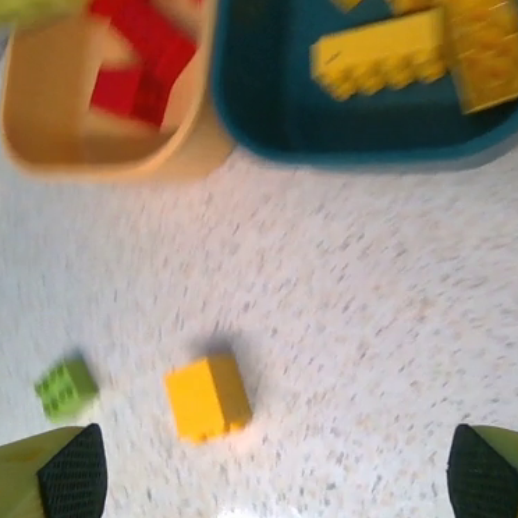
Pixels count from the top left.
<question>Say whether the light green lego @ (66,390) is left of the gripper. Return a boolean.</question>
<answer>True</answer>
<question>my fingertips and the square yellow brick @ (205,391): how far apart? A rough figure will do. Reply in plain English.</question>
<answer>The Euclidean distance from the gripper fingertips to the square yellow brick @ (205,391) is 0.21 metres.</answer>
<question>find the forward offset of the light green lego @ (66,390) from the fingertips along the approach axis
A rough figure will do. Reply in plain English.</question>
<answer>Projected onto the approach axis, the distance from the fingertips to the light green lego @ (66,390) comes to 0.21 metres.</answer>
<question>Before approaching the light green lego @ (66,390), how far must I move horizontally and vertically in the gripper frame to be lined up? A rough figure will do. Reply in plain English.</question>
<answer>To line the gripper up with the light green lego @ (66,390) in its own frame, it should move 0.14 metres to the left and 0.17 metres down.</answer>
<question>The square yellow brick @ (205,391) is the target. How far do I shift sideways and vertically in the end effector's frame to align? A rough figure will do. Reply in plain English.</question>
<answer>In the tool frame, pointing the fingers straight at the square yellow brick @ (205,391) calls for a shift of 0.04 metres to the left and 0.13 metres down.</answer>
